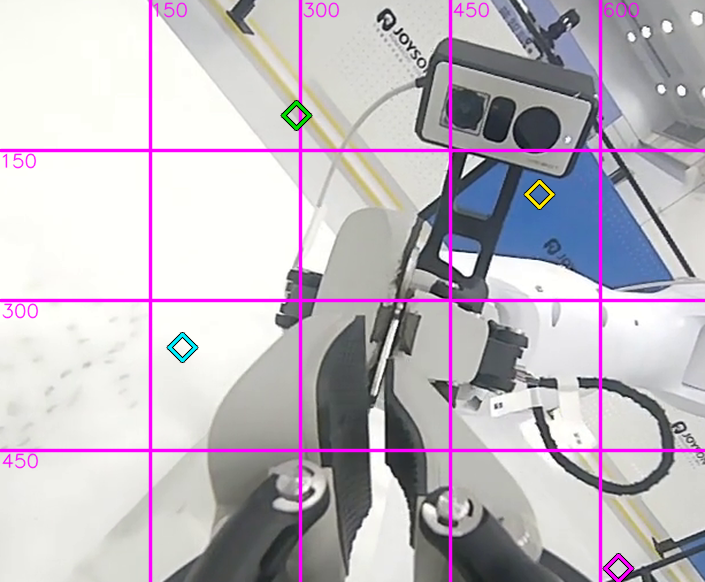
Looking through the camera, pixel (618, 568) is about 3.1 m away.
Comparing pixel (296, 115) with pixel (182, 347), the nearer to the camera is pixel (182, 347).
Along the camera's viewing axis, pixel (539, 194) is 3.1 m out.
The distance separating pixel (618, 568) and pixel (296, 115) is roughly 3.3 m.
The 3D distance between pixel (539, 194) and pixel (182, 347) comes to 3.0 m.
